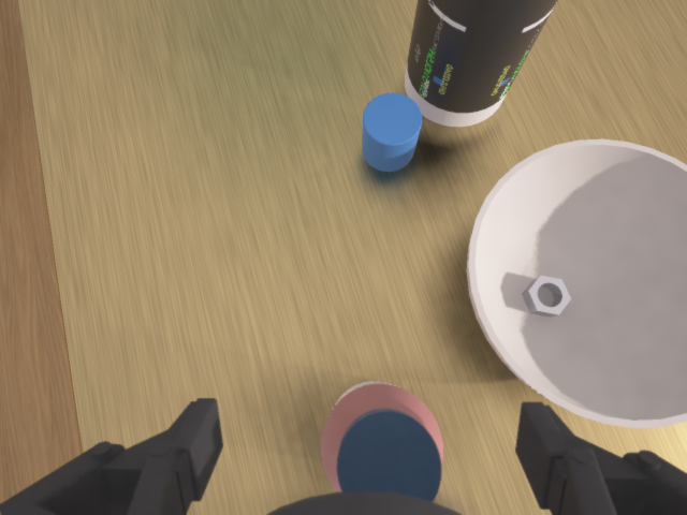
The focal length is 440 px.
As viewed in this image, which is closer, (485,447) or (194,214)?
(485,447)

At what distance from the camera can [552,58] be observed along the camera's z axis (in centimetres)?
28.4

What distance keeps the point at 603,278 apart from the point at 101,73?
0.334m

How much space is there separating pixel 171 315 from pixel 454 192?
17.9cm

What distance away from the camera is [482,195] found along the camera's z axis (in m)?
0.262

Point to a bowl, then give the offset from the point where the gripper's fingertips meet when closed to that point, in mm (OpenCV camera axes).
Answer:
(607, 271), offset (139, -42, 113)

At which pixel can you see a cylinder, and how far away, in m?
(390,131), 0.237 m

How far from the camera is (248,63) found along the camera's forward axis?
289mm

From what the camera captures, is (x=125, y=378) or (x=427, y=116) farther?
(x=427, y=116)

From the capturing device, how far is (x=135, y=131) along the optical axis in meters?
0.278

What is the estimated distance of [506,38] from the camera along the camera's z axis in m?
0.201

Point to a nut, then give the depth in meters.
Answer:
(556,292), 0.237 meters

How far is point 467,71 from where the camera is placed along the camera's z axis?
8.83 inches

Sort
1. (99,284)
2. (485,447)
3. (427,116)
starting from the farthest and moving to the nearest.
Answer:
(427,116) → (99,284) → (485,447)

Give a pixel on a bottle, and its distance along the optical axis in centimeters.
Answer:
(382,442), 12.7 centimeters

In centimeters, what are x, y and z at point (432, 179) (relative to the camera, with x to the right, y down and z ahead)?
(5.3, -4.7, 26.5)

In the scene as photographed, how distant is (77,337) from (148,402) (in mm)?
56

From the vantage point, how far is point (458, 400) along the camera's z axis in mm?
233

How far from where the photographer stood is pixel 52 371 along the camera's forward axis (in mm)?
1011

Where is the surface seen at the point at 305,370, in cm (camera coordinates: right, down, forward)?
(-2.1, 6.1, 23.8)

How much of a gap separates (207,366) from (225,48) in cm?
20.5
